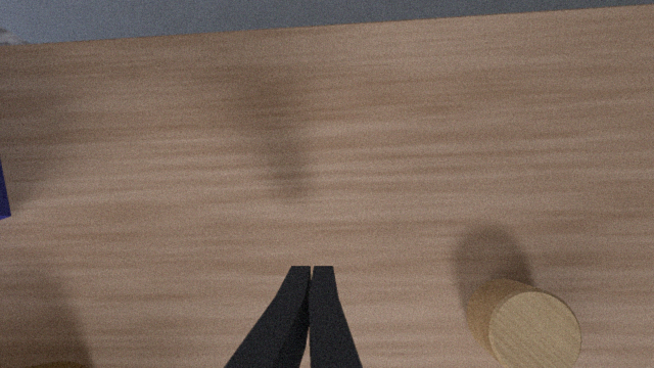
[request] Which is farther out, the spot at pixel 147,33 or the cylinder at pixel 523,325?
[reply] The spot at pixel 147,33
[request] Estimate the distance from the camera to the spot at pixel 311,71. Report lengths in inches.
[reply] 7.7 inches
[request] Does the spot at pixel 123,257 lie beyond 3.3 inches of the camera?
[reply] Yes
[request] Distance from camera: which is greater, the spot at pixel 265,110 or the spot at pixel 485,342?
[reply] The spot at pixel 265,110
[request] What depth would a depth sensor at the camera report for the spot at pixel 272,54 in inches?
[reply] 7.8 inches
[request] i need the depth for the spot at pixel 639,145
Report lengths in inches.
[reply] 7.0 inches
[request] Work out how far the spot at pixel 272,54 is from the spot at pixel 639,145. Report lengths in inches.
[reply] 8.0 inches
